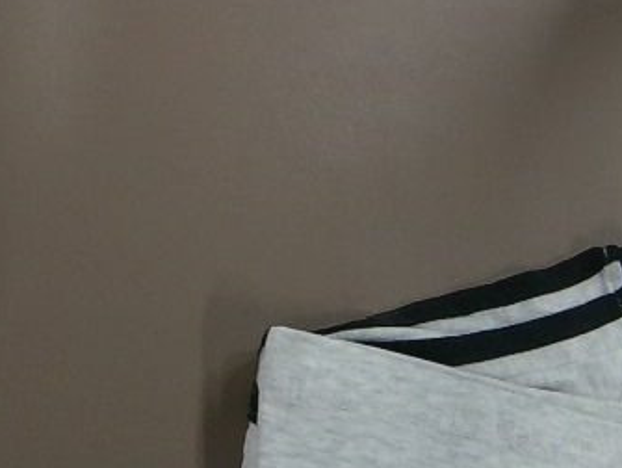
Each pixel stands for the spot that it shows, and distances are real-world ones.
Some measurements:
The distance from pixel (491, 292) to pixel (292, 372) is 98 millimeters.
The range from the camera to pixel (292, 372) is 322 millimeters.
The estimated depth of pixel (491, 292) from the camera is 369 millimeters.
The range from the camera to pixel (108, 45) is 349 millimeters.
